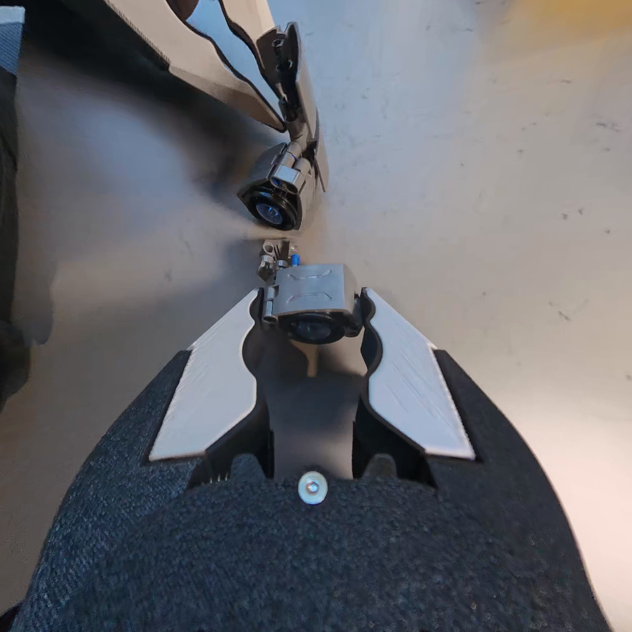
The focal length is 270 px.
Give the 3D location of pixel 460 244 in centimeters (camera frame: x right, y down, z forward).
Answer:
(9.2, -4.5, 16.8)

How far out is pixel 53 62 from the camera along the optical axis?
7.93 inches

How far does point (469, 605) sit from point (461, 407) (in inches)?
1.64

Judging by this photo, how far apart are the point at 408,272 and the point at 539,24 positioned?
241 mm

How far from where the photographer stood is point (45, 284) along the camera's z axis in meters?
0.162

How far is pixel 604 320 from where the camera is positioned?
0.156 m

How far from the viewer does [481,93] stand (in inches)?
7.69

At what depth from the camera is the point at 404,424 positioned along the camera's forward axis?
0.222 ft

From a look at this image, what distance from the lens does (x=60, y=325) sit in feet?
0.513

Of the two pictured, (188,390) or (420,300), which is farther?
(420,300)

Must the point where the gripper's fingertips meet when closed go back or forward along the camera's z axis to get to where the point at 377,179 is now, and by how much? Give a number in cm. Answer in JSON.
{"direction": "forward", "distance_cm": 2.6}

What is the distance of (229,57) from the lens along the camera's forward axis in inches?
7.98

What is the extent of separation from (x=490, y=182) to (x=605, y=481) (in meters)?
0.182

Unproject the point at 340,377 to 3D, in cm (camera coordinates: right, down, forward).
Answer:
(1.4, 3.5, 15.0)

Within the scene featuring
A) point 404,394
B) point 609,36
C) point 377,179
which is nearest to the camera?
point 404,394

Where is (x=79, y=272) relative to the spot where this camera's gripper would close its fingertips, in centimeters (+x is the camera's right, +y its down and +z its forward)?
(-14.6, -1.3, 1.1)

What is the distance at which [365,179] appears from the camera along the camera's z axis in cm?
17.9

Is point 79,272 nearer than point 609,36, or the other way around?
point 79,272

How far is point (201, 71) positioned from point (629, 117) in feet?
0.948

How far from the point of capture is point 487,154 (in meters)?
0.183

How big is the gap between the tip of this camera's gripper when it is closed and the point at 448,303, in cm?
8.0

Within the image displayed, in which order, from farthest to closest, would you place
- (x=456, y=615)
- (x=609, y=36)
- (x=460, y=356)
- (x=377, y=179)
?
(x=609, y=36)
(x=377, y=179)
(x=460, y=356)
(x=456, y=615)

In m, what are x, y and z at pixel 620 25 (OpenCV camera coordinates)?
(0.241, -0.230, 0.210)

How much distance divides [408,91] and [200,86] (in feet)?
0.482

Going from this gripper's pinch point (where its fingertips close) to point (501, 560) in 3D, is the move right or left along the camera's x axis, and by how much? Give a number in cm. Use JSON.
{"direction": "right", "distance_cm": 3.0}

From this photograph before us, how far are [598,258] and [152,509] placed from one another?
0.247 m
